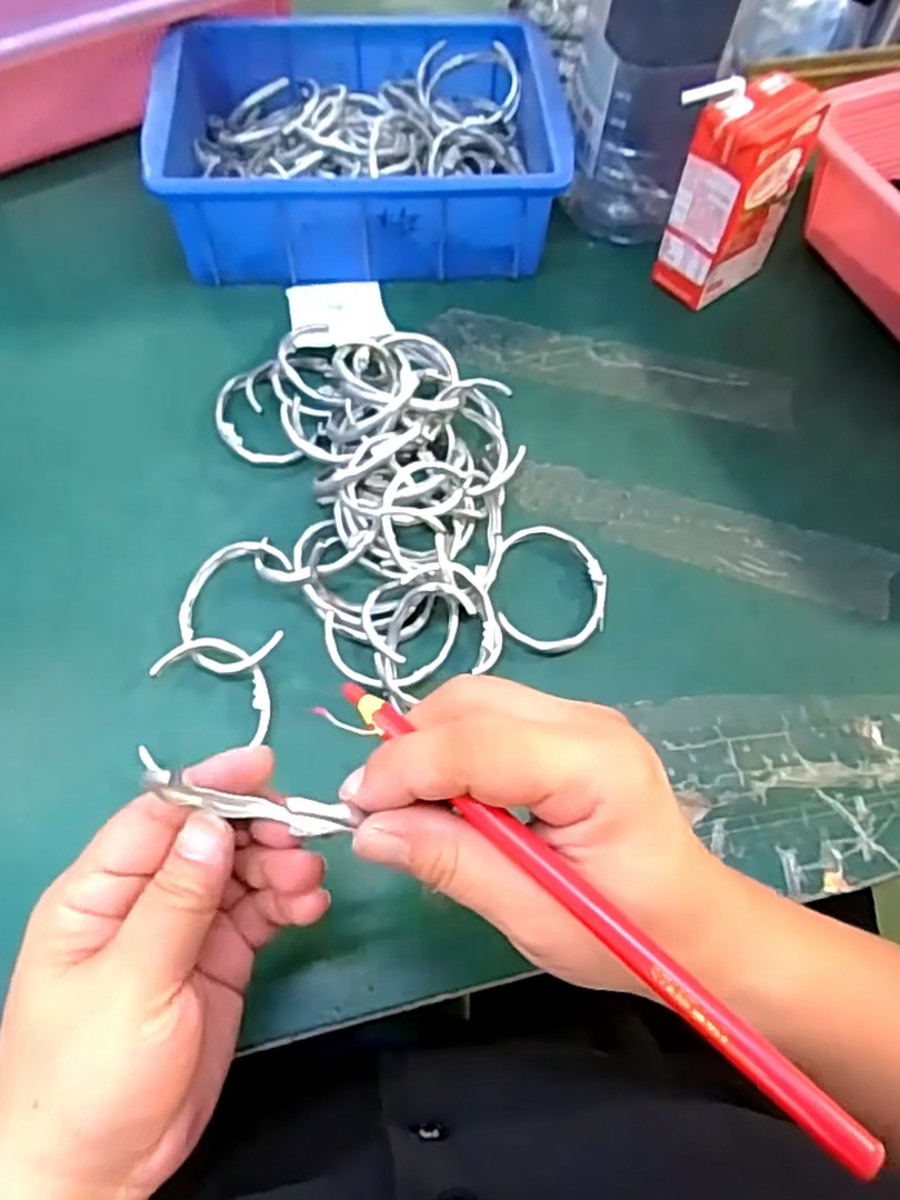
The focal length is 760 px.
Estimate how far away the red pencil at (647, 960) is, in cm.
19.3
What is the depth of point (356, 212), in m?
0.453
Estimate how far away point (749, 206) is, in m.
0.429
